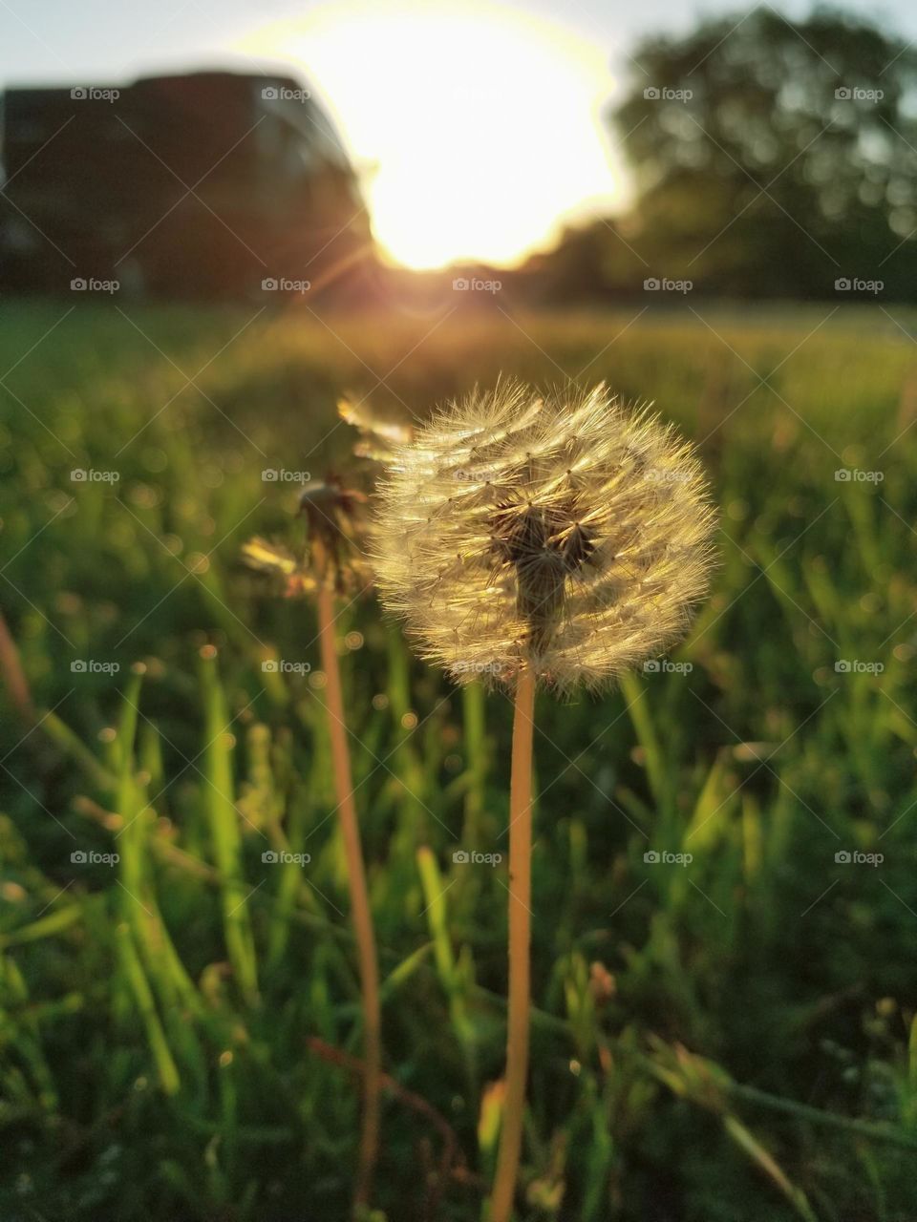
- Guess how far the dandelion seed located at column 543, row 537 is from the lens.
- 18.2 cm
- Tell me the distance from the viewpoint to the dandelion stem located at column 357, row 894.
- 21.4 cm
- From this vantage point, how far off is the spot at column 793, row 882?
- 27.7 cm
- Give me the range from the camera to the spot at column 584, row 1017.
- 23.6 cm
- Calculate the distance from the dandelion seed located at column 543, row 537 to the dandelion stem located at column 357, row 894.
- 6.7 cm
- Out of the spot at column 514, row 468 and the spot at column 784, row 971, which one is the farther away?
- the spot at column 784, row 971
